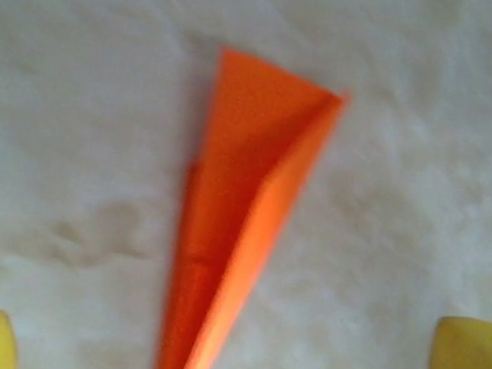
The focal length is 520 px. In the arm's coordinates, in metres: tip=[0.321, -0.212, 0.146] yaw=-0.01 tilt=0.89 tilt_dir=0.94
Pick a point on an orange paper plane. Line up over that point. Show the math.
Orange paper plane: at (272, 119)
Spot straight below the gripper: (22, 302)
Error right in the image ≈ 0.116 m
Error up in the image ≈ 0.091 m
Image right, in the arm's axes = (cos(yaw), sin(yaw)) = (cos(-0.01), sin(-0.01)) = (1.000, -0.010)
Image up, in the arm's axes = (-sin(yaw), cos(yaw)) = (0.010, 1.000)
Move = error right × image right + error up × image up = 0.116 × (1.000, -0.010) + 0.091 × (0.010, 1.000) = (0.117, 0.090) m
Goal = tip + move = (0.321, -0.212) + (0.117, 0.090) = (0.438, -0.122) m
Length of the move = √(0.117² + 0.090²) = 0.148 m
Already lined up (within 0.02 m)? 0.148 ≥ 0.02, so no
